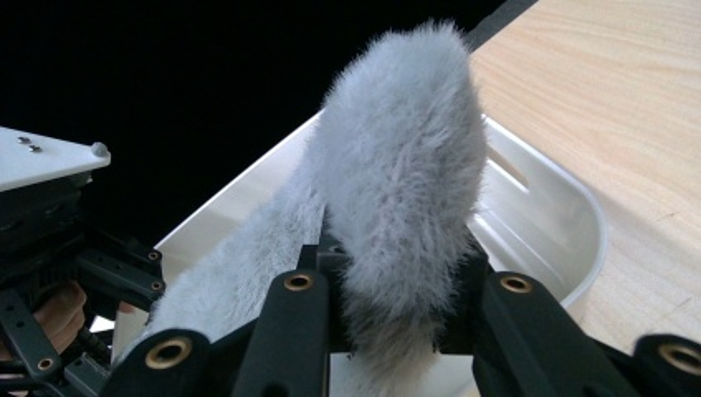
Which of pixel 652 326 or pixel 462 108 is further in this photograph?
pixel 652 326

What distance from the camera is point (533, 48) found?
33.5 cm

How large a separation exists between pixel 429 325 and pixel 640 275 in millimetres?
198

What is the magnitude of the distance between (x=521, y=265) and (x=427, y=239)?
0.194 m

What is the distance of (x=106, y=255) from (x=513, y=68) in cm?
35.5

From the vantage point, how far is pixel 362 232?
0.077 metres

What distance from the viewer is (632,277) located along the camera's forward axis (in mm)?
207

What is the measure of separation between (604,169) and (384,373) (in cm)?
24.3

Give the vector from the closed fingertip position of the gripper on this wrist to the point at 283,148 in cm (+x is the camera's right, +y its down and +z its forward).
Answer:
(-5.9, -4.5, 16.0)

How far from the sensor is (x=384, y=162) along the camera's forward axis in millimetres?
77

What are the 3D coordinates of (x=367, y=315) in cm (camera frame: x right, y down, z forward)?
(0.4, 2.5, 7.7)

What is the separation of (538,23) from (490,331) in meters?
0.380

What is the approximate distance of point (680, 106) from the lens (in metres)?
0.245

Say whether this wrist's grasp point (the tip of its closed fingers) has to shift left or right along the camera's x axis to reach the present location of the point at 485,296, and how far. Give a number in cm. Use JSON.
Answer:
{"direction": "right", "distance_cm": 1.8}

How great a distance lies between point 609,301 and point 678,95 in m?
0.161

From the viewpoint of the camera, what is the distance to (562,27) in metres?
0.333

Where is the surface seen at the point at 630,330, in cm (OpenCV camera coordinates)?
(15.3, 7.2, 19.5)

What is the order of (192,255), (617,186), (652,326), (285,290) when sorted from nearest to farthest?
(285,290)
(652,326)
(617,186)
(192,255)

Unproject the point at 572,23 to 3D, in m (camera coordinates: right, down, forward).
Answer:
(0.206, -0.161, 0.329)

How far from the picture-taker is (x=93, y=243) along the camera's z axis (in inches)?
8.21

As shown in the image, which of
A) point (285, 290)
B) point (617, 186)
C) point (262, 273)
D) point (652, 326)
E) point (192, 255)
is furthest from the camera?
point (192, 255)

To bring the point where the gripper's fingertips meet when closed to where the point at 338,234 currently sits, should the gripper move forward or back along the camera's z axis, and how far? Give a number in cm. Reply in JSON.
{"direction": "back", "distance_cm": 2.8}

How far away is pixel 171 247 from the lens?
28.1 cm

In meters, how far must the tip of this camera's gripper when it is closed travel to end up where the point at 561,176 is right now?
0.098

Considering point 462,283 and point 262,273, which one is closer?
point 462,283

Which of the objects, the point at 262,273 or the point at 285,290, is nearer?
the point at 285,290

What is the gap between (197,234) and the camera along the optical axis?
0.933 ft
